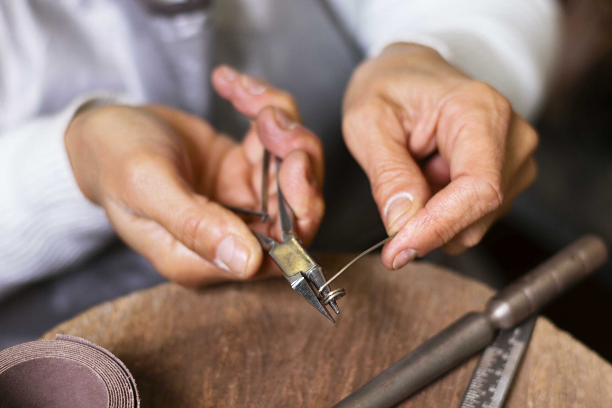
[request] How far into the scene is the silver wire at pixel x=346, y=268, counting from the camera?
(a) 30.6 centimetres (b) 15.8 centimetres
[reply] a
[request] Any idea how far the surface at x=134, y=337 is from the silver wire at pixel x=346, y=268?
(a) 11.9 centimetres (b) 7.7 centimetres (c) 28.3 centimetres (d) 18.4 centimetres
[reply] a
[request] Estimate how far from the lens the surface at x=84, y=209 is.
(a) 44.3 centimetres (b) 81.5 centimetres (c) 24.1 centimetres
[reply] a
[request] Please report the distance between the lens and the surface at x=134, y=337.
(a) 69.1 centimetres (b) 33.0 centimetres
[reply] b
